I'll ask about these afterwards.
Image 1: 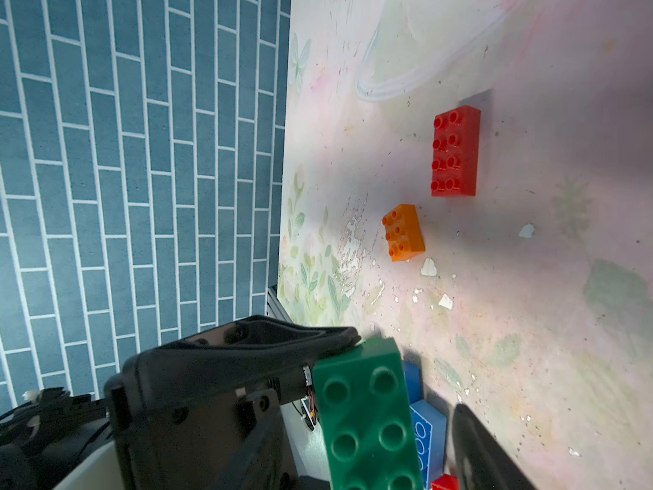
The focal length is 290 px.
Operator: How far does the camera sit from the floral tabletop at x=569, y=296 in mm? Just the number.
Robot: 170
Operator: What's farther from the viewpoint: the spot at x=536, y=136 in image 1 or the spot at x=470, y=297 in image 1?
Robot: spot at x=470, y=297 in image 1
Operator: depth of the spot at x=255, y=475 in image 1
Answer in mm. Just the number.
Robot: 73
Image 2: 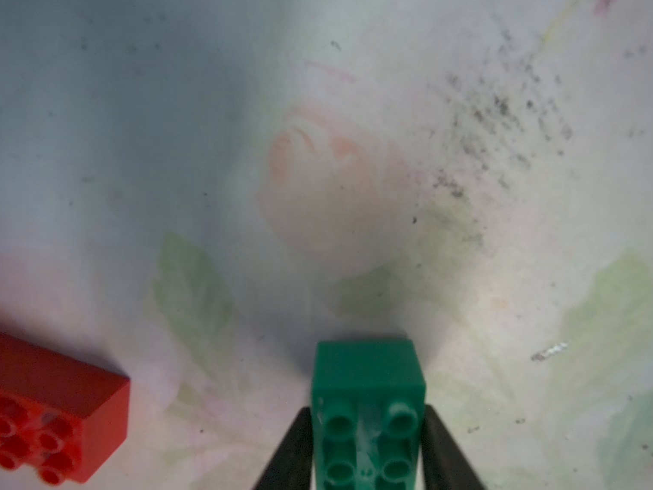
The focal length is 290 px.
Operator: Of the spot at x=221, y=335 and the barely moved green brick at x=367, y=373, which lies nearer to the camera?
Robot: barely moved green brick at x=367, y=373
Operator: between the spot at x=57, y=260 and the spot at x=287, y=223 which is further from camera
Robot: spot at x=57, y=260
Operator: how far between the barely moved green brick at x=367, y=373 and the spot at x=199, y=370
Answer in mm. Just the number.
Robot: 71
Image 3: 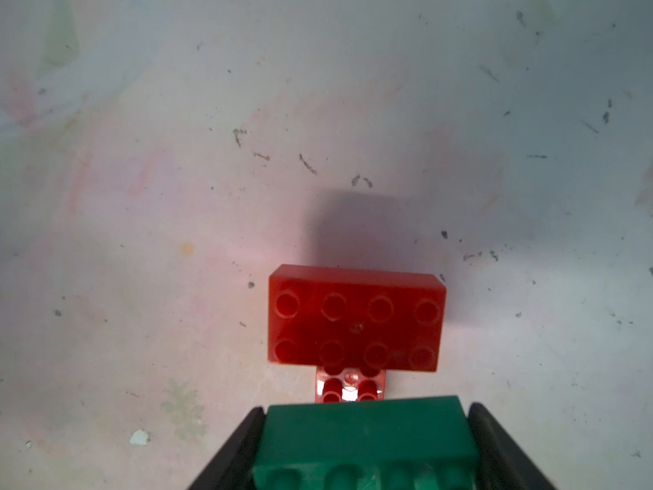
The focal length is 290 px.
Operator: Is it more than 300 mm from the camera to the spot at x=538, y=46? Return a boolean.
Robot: false
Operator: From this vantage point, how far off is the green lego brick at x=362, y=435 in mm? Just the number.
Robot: 76
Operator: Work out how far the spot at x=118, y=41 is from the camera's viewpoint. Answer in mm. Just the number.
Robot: 130
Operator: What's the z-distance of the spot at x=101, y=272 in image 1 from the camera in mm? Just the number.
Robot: 634
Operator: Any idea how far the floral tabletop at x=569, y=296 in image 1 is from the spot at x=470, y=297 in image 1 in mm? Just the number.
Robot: 75
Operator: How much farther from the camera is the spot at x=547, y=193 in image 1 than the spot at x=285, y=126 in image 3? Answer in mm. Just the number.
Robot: 50
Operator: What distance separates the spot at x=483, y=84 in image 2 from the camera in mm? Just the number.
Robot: 72
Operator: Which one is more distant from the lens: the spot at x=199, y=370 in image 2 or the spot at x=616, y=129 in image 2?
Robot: spot at x=199, y=370 in image 2
